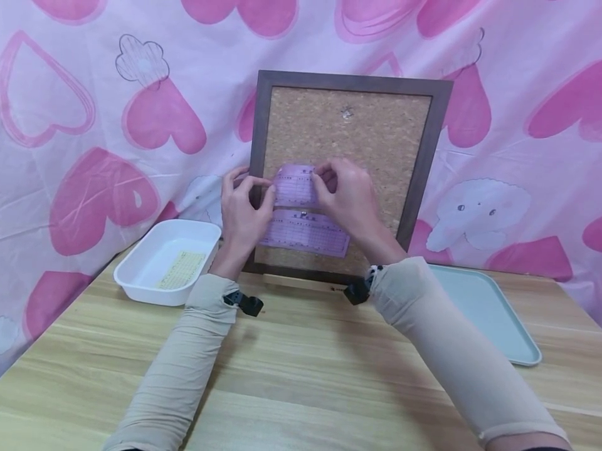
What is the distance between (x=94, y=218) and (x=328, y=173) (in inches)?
18.39

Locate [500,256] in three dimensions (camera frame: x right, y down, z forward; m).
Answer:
(0.450, 0.078, 0.734)

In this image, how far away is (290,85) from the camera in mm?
477

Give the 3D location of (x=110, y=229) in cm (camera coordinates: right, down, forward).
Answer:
(-41.0, 0.9, 58.1)

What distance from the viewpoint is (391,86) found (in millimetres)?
475

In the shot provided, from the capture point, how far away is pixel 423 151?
1.663 feet

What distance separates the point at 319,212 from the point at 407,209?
0.494ft

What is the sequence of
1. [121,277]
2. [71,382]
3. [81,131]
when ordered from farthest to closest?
[121,277]
[81,131]
[71,382]

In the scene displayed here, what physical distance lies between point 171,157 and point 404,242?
0.494 meters

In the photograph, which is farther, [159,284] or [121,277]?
[159,284]

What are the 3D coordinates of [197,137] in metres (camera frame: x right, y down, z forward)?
(-0.208, -0.196, 0.565)

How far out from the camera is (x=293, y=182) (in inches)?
20.32

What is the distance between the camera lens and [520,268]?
0.755 meters

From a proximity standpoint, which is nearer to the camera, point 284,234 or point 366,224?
point 366,224

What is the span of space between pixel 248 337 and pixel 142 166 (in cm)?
43.5

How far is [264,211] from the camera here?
47.3 centimetres

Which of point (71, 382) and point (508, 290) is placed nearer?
point (71, 382)

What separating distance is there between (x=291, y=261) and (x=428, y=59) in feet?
1.521

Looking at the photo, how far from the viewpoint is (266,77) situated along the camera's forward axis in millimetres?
470

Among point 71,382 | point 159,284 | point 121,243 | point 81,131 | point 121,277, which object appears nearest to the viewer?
point 71,382

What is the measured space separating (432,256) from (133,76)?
754 mm

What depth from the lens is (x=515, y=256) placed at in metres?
0.735

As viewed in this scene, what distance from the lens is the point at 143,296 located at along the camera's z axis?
0.516 m
